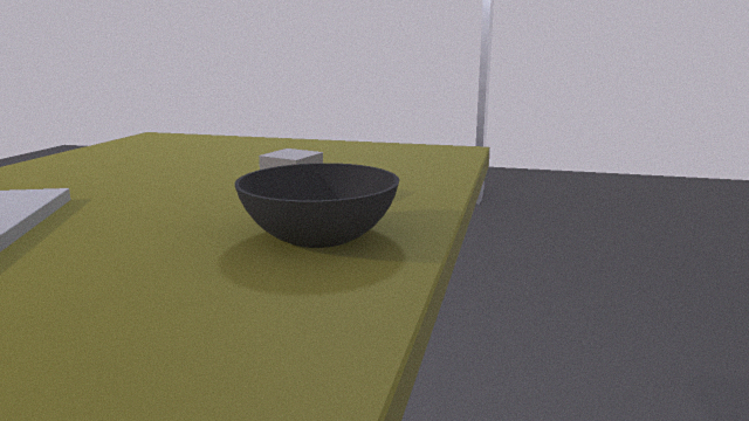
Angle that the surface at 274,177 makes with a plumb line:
17 deg
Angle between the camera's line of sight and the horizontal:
17 deg
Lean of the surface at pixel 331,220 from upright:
25 deg
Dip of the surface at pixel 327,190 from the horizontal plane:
58 deg
